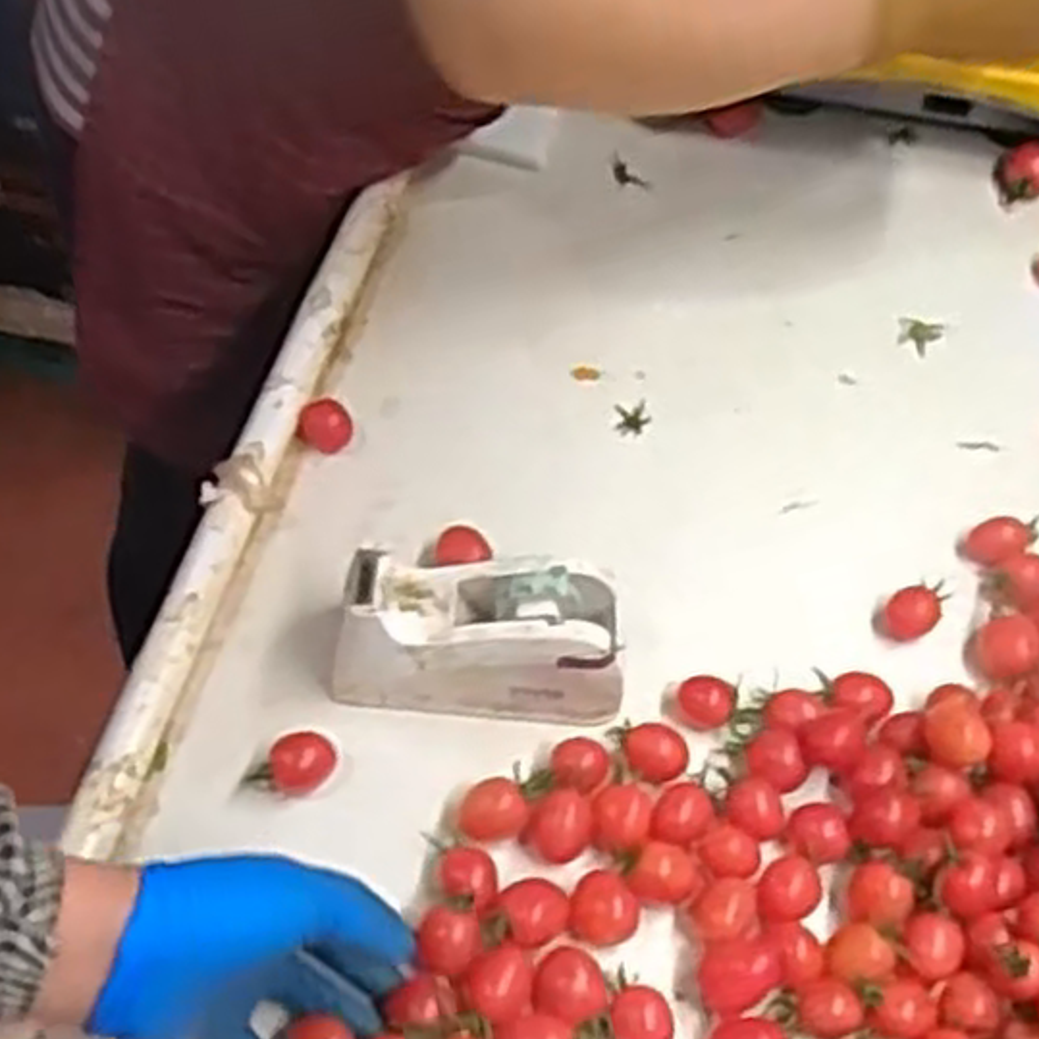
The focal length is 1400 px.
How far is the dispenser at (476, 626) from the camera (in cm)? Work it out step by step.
Edge pixels: (338, 626), (620, 648)
True size ≈ 13.6 cm
Size in the image = √((620 - 338)² + (648 - 626)²) = 283 px
Depth = focal length · true size / size in the image = 1400 · 13.6 / 283 = 67.3 cm
